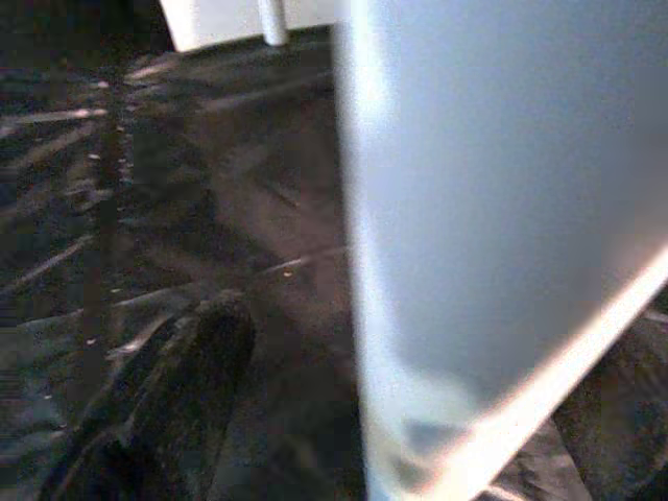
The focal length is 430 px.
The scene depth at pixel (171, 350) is 7.1 cm.
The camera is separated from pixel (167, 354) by 7.0 cm.
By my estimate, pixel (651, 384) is 6.4 cm from the camera.
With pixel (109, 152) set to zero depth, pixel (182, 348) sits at -28.5 cm.
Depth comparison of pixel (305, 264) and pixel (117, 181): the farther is pixel (117, 181).
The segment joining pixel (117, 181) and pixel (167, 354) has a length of 30.4 cm.
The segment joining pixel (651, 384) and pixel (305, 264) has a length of 20.5 cm.
